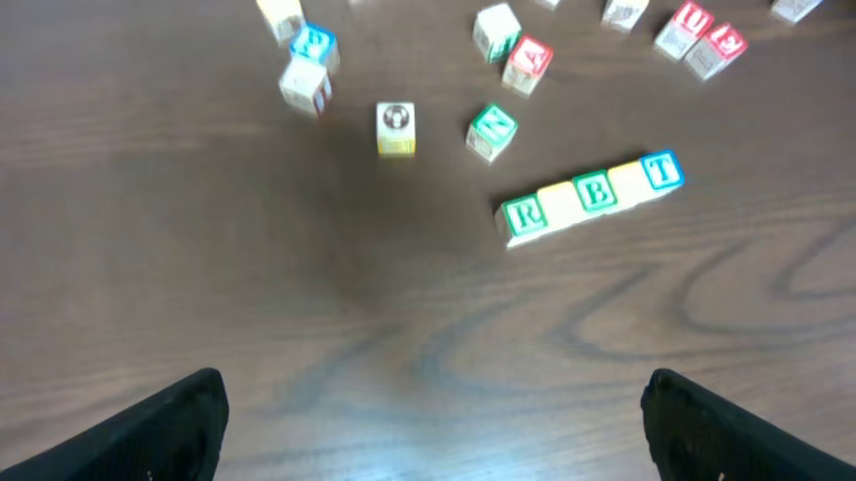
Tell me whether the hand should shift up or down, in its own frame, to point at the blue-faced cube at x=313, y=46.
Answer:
up
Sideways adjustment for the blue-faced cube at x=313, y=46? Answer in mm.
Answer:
left 97 mm
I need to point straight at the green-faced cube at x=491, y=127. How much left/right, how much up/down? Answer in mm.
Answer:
right 47 mm, up 1 mm
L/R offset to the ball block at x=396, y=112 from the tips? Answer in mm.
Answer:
left 28 mm
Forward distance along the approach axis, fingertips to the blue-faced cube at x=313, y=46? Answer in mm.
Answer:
316 mm
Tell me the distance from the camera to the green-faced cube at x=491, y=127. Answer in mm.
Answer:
345 mm
